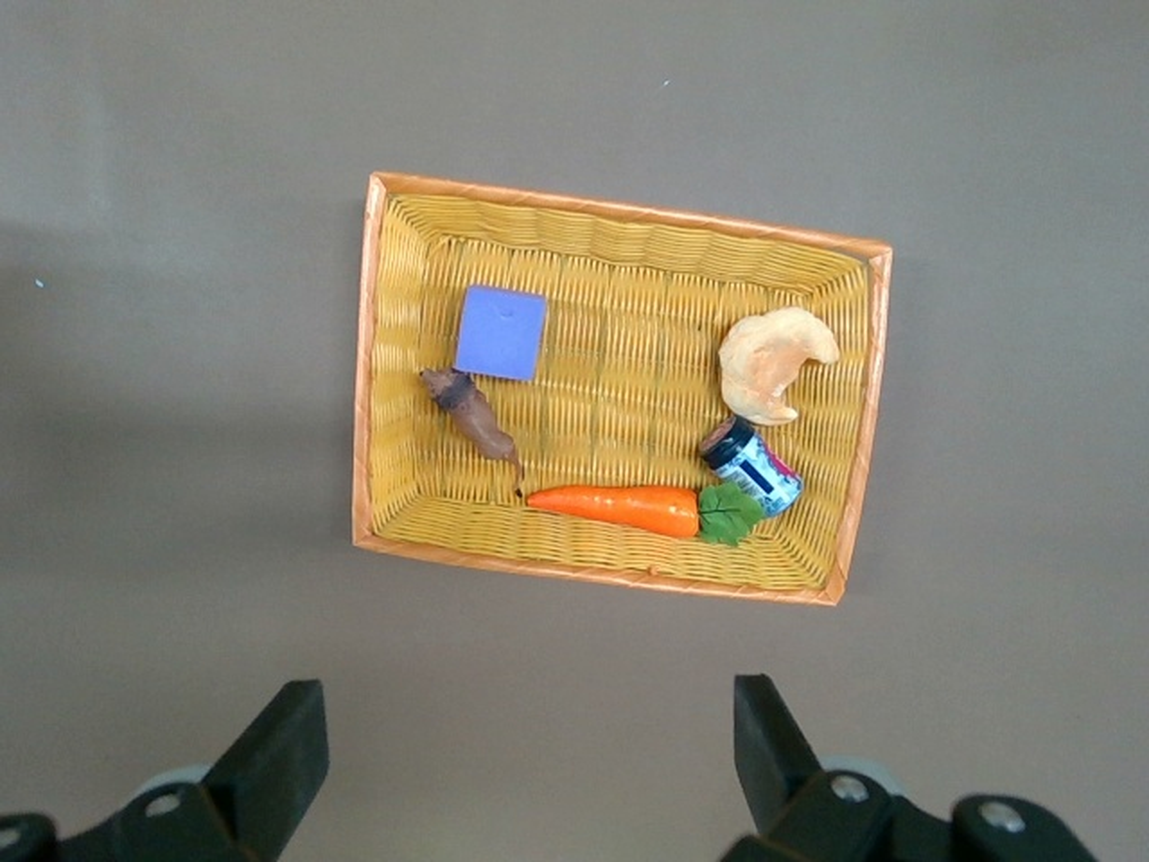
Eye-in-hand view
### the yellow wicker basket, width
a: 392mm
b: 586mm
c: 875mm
a: 392mm

